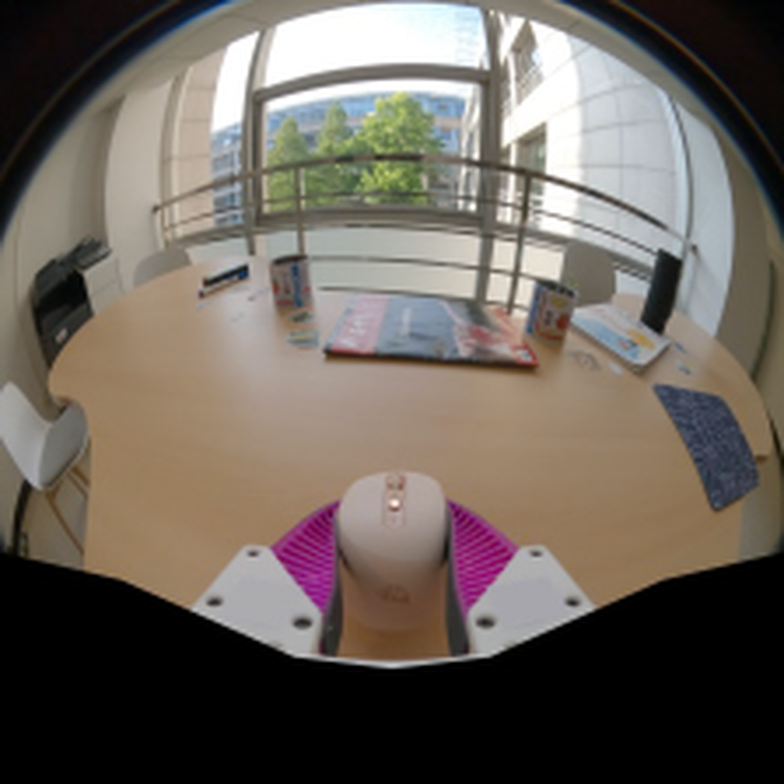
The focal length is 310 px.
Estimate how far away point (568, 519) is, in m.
0.204
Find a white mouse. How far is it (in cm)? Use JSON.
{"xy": [393, 530], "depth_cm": 11.0}
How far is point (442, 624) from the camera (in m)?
0.149
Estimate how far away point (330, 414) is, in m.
0.302
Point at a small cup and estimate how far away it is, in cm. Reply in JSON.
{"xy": [554, 302], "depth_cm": 39.2}
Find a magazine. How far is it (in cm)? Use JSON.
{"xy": [372, 323], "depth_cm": 44.7}
